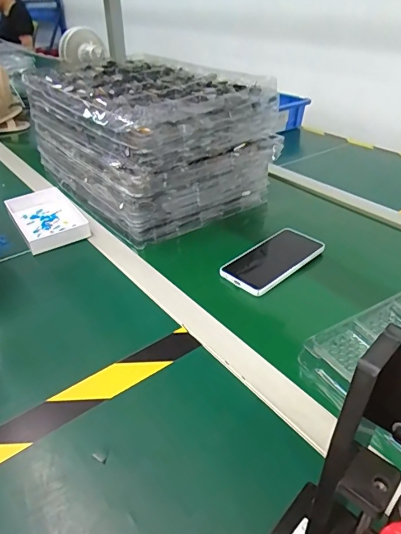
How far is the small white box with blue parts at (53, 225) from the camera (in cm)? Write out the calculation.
Edges: (4, 201), (91, 235)
Physical size ≈ 16.5 cm
Size in pixels = √((91 - 4)² + (235 - 201)²) = 93 px
Focal length ≈ 410 px
Distance = focal length · physical size / size in pixels = 410 · 16.5 / 93 = 72.7 cm
